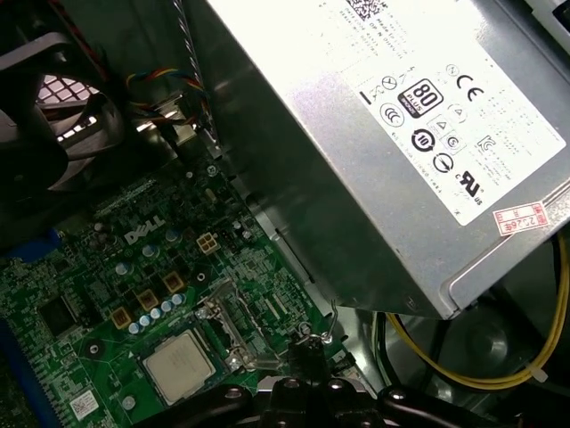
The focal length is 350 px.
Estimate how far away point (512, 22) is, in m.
0.11
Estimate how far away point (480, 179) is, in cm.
9.6
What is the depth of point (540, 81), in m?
0.10
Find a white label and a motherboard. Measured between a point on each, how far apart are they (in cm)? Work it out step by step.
White label: pixel (468, 129), depth ≈ 9.9 cm
Motherboard: pixel (165, 298), depth ≈ 21.7 cm
Offset across the image ≈ 14.6 cm
Depth offset = 21.7 − 9.9 = 11.8 cm
Straight-line distance = √(offset across the image² + depth offset²) = √(14.6² + 11.8²) = 18.8 cm
